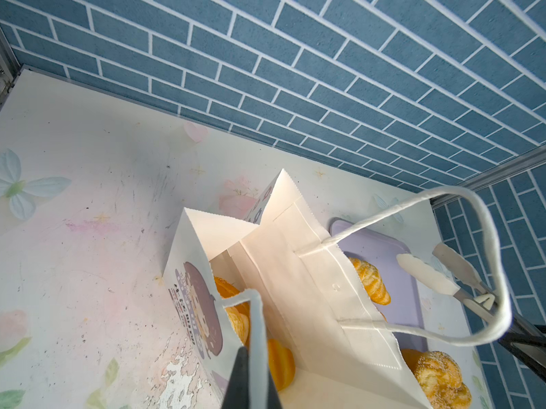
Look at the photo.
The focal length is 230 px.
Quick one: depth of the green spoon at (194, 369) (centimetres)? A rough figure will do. Green spoon not found.
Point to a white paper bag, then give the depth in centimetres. (305, 283), 26 centimetres
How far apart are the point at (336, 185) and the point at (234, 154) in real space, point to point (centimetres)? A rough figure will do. 33
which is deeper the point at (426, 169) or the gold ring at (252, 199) No gold ring in this image.
